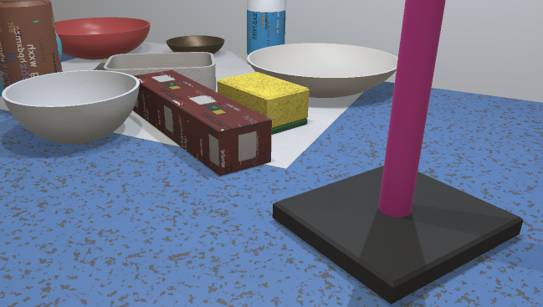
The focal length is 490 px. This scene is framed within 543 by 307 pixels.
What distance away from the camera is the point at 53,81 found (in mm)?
501

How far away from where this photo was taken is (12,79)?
0.502 metres

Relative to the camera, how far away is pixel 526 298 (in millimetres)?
272

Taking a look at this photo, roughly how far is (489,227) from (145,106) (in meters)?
0.343

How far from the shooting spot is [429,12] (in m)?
0.267

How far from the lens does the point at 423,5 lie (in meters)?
0.266

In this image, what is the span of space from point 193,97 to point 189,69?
0.141 meters

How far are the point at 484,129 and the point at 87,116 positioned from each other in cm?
38.5

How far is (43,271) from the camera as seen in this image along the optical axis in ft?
0.918

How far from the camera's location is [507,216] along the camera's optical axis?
1.057 ft

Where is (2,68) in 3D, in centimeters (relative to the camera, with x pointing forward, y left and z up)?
(50.3, 28.2, 8.9)

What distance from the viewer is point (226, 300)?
0.262m

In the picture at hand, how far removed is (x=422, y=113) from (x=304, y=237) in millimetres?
104

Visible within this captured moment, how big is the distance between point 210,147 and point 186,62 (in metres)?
0.304

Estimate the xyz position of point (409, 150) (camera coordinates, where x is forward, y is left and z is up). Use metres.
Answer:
(0.299, -0.082, 0.002)

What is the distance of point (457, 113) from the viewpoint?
0.555 meters

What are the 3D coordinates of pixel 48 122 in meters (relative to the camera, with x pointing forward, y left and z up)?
(0.412, 0.191, 0.027)
